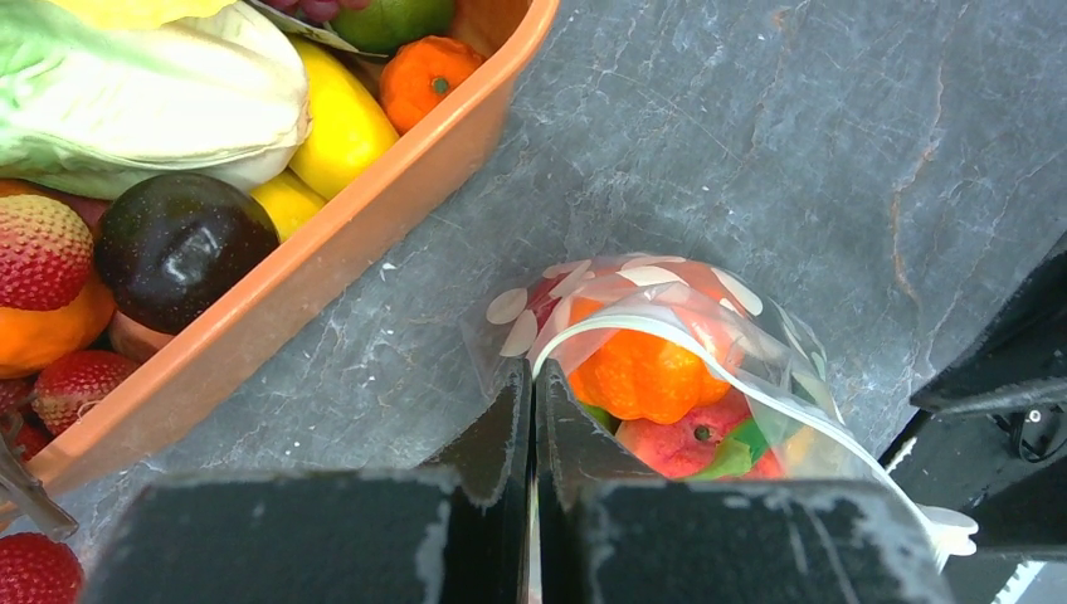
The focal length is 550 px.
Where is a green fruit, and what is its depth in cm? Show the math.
Location: (390, 24)
Edges: (332, 27), (448, 27)
Apparent size = 448 - 332 = 116 px
Physical size ≈ 6.3 cm
Depth = focal length * physical size / apparent size = 550 * 6.3 / 116 = 29.9 cm
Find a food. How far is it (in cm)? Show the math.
Location: (186, 232)
Edges: (115, 295), (236, 189)
Apparent size = sqrt((236 - 115)^2 + (295 - 189)^2) = 161 px
Physical size ≈ 5.7 cm
Depth = focal length * physical size / apparent size = 550 * 5.7 / 161 = 19.5 cm
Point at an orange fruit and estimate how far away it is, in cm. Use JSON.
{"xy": [45, 334], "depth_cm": 20.1}
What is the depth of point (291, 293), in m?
0.216
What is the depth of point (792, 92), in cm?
39.2
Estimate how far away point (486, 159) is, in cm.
34.4
